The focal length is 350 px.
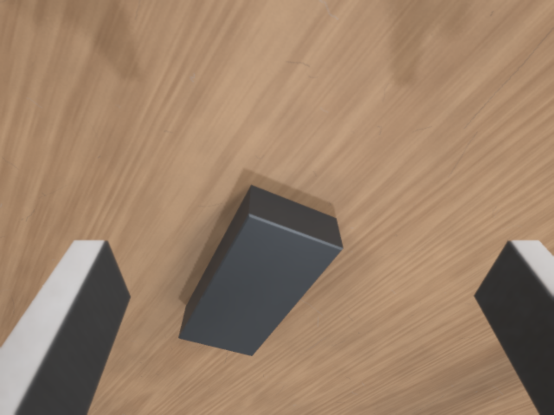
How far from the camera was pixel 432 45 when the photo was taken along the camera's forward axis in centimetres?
12.9

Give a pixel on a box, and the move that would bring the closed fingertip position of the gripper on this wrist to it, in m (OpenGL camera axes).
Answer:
(259, 271), offset (-0.016, -0.016, -0.082)

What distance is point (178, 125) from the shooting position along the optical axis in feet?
0.485

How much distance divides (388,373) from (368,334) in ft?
0.210

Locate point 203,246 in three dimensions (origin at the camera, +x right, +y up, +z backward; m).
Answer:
(-0.041, -0.022, -0.192)

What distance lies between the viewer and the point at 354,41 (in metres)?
0.128

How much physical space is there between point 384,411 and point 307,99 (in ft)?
1.039

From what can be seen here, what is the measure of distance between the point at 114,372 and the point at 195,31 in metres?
0.267

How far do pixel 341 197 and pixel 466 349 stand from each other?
0.182 metres

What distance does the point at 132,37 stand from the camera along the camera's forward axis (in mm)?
127

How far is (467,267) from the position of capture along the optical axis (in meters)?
0.205

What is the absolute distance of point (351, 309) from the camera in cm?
22.9

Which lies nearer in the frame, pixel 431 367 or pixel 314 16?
pixel 314 16

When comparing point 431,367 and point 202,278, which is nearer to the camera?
point 202,278

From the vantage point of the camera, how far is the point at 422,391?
0.995ft

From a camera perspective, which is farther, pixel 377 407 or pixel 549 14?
pixel 377 407

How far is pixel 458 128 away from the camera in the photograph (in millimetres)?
150

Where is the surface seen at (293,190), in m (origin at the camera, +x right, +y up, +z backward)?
(0.008, 0.008, -0.169)
